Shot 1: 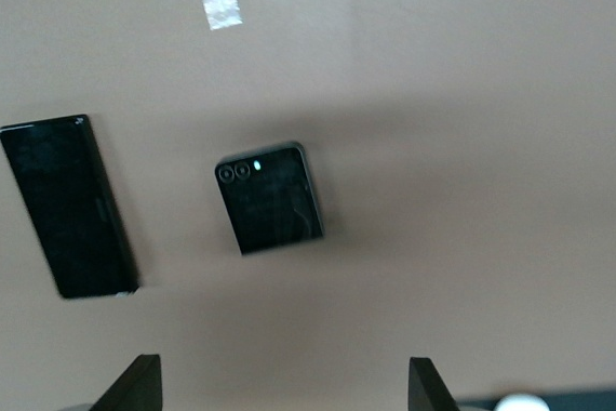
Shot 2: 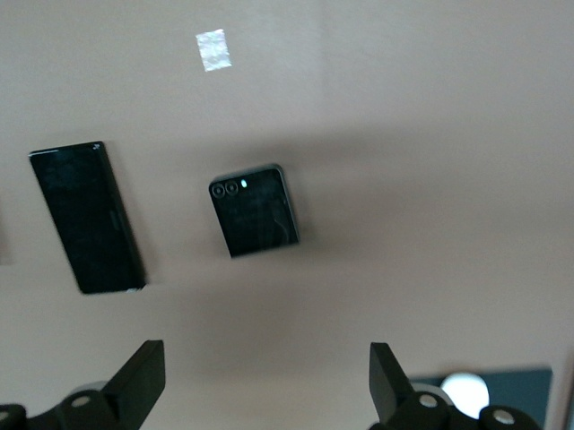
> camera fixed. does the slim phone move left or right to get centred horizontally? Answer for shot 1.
right
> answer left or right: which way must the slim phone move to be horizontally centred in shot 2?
right
